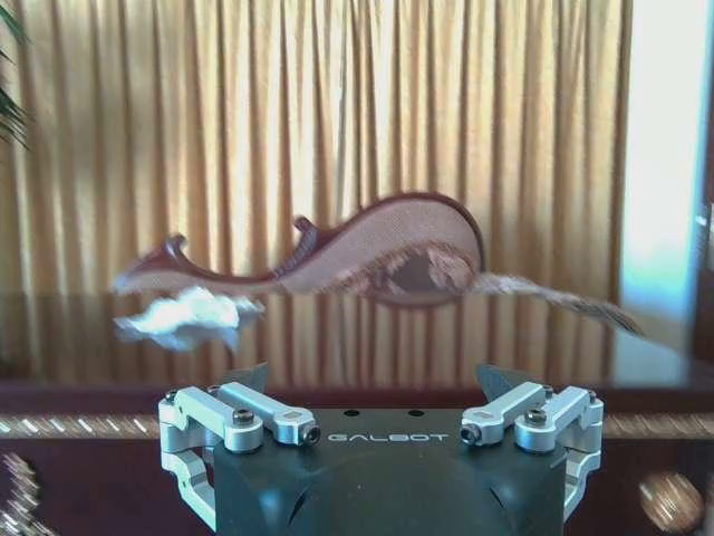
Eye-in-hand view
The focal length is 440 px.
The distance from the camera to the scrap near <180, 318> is 19.9 in.
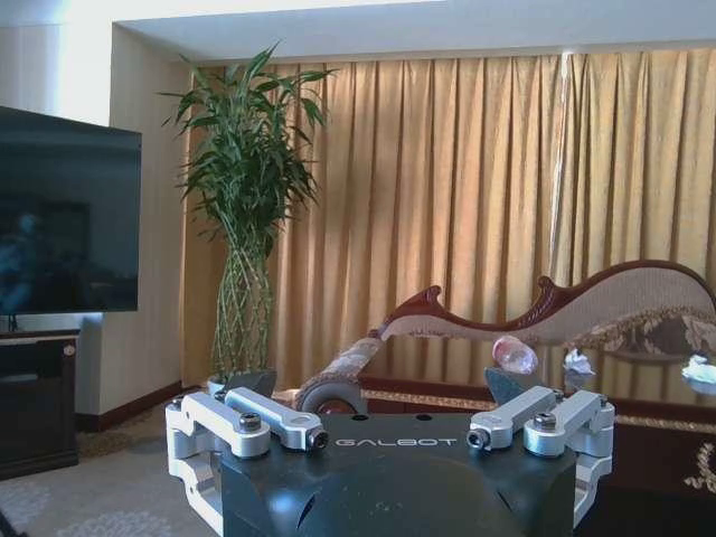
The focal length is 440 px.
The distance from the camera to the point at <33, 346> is 75.9 in.
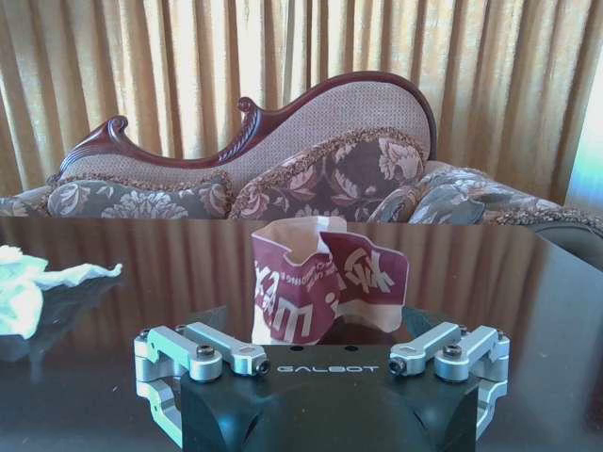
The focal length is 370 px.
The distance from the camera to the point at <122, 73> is 78.2 in.
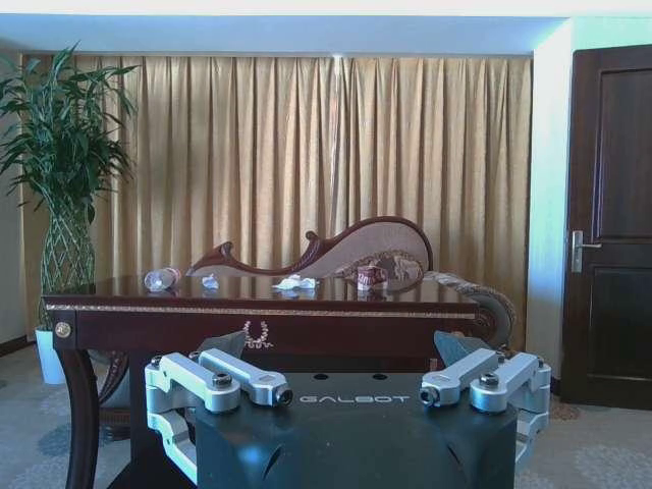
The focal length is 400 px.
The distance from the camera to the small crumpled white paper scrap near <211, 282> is 47.4 in.
